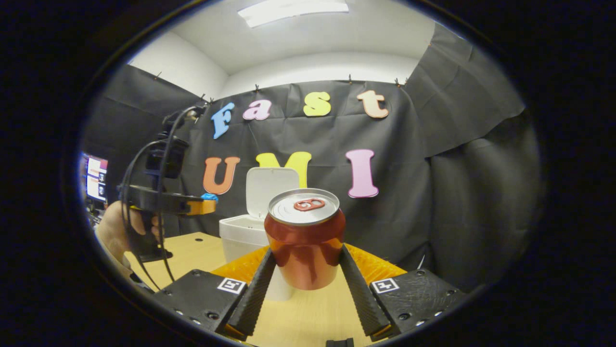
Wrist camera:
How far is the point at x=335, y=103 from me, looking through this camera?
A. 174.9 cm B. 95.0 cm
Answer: B
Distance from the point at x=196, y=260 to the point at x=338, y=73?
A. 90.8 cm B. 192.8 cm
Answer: B
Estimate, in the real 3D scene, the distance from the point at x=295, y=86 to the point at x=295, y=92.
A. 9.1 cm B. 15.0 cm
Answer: A
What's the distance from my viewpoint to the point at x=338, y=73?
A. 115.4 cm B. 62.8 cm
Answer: A
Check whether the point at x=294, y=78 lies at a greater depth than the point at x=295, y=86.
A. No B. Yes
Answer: B
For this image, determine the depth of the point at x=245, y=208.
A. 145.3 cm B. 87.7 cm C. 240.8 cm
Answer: B
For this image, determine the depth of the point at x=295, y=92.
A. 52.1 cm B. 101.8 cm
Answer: B
